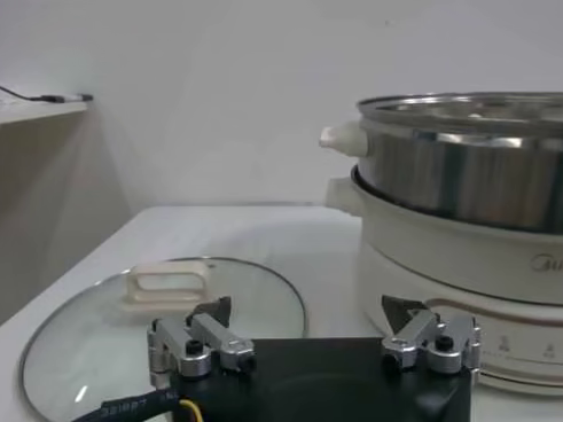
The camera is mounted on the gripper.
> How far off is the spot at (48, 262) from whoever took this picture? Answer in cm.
85.7 centimeters.
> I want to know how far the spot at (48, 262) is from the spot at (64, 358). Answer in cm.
58.7 centimeters.
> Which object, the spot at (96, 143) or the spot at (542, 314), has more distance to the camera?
The spot at (96, 143).
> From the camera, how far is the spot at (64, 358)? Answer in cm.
36.4 centimeters.
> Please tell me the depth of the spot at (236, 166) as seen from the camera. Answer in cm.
73.7 centimeters.
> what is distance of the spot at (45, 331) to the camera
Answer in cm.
40.2 centimeters.
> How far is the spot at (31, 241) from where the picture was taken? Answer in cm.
84.1 centimeters.
